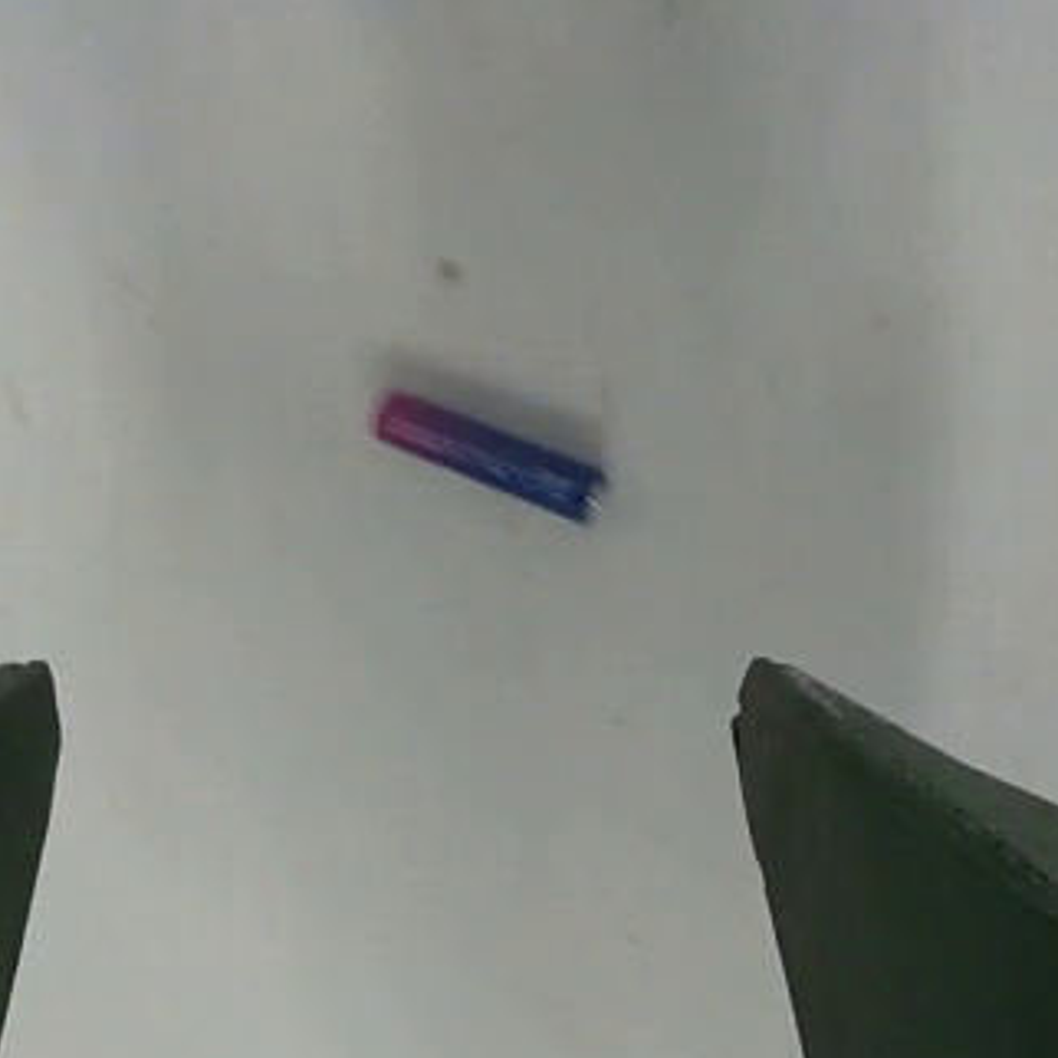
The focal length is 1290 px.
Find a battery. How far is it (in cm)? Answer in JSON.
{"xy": [527, 471], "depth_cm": 22.6}
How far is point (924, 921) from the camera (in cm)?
9.8
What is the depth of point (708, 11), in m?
0.206
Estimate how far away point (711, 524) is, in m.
0.219
